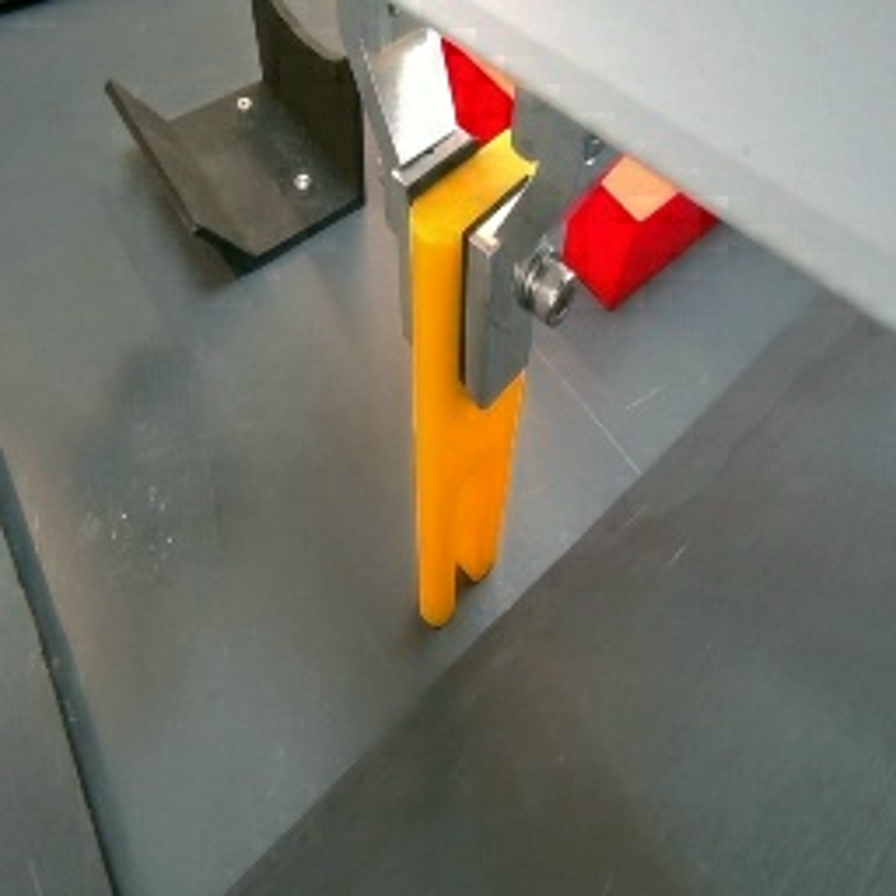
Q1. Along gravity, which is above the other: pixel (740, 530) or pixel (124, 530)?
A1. pixel (740, 530)

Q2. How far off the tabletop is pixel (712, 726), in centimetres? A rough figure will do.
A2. 8 cm

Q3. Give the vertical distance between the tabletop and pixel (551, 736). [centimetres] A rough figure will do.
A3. 5 cm

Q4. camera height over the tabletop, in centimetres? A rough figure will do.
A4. 23 cm

